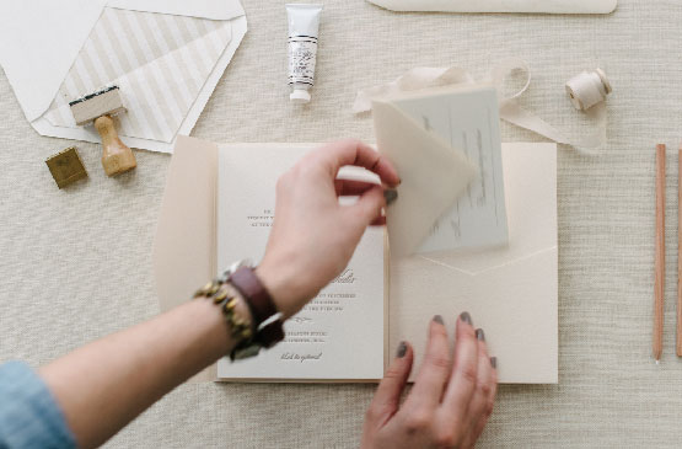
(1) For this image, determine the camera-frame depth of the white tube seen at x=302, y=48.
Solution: 67 centimetres
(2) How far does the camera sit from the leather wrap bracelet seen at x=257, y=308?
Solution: 54 centimetres
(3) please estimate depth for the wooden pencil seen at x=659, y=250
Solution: 66 centimetres
